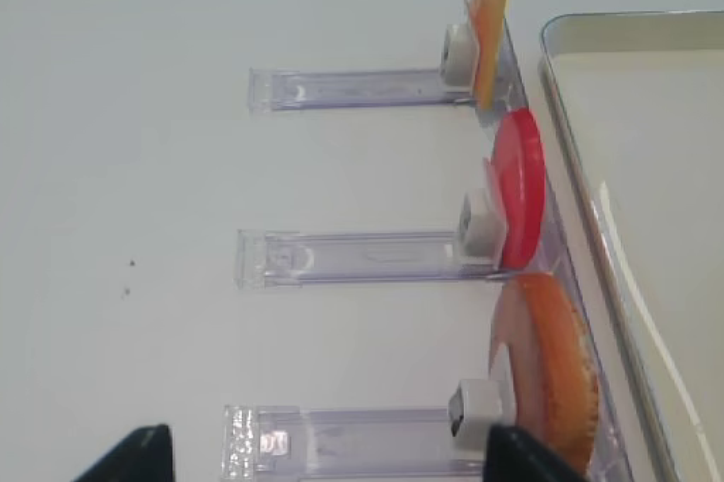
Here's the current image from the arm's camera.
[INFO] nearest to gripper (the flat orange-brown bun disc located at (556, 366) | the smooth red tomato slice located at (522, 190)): flat orange-brown bun disc
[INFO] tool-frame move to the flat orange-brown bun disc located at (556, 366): right: 3.2 inches, down: 1.7 inches and forward: 4.4 inches
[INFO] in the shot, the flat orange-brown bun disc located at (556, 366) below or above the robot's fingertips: above
